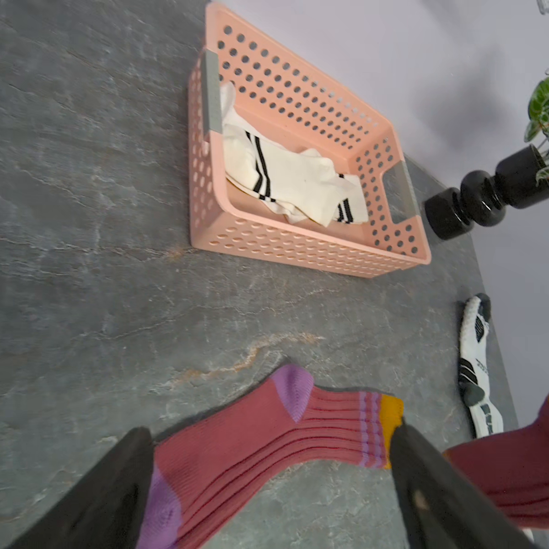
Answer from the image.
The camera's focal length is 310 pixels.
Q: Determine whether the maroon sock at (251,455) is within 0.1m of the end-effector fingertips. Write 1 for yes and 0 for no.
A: 0
